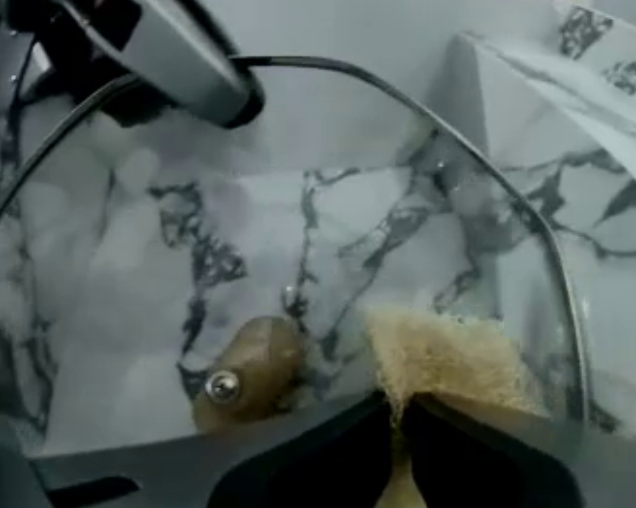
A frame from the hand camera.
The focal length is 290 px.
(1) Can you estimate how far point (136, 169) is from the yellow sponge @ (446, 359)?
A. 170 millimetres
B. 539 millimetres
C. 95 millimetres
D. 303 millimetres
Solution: D.
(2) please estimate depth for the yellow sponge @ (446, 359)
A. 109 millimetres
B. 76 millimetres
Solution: A.
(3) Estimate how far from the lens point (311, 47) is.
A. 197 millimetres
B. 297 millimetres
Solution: A.
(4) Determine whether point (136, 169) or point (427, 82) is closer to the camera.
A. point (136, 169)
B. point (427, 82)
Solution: B.
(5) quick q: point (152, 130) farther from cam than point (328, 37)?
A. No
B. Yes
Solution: B.
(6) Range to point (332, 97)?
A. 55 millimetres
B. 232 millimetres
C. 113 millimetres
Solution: B.
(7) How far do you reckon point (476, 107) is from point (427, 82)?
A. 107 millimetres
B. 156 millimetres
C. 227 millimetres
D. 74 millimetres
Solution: D.
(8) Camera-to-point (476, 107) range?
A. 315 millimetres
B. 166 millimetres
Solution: B.
